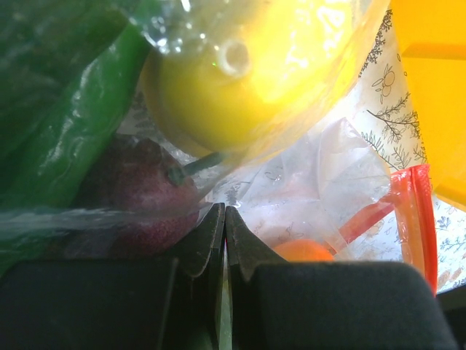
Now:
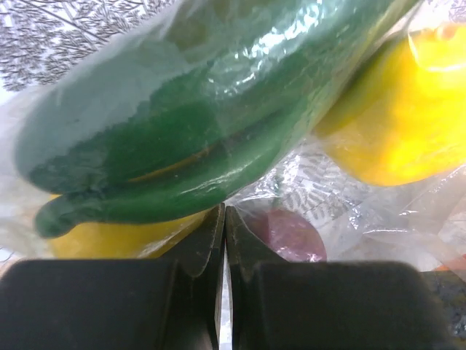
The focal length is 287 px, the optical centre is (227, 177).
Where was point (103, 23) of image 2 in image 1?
out of view
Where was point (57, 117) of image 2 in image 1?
out of view
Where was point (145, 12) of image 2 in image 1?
out of view
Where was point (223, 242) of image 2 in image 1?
on the gripper
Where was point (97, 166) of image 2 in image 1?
out of view
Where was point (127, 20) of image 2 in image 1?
out of view
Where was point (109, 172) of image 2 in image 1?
out of view
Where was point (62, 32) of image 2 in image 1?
out of view
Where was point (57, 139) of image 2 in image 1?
out of view
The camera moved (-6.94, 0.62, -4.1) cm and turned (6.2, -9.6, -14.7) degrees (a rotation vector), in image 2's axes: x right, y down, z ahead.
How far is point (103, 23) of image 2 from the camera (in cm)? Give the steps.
Same point in image 1: out of view, so can't triangulate
Depth by eye ≈ 13.0 cm
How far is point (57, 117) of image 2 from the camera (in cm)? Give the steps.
Same point in image 1: out of view, so can't triangulate
Depth by eye ≈ 11.1 cm
